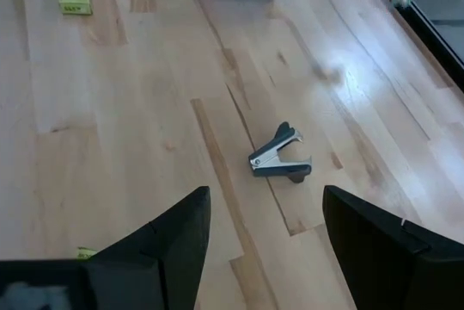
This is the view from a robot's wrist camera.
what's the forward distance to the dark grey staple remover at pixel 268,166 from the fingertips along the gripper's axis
Estimated 0.136 meters.
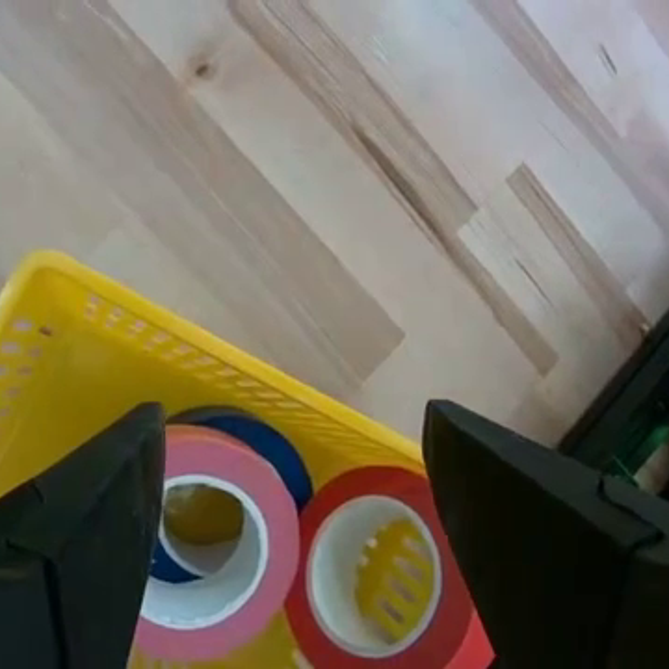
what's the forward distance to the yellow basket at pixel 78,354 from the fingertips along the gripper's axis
Estimated 0.092 meters.
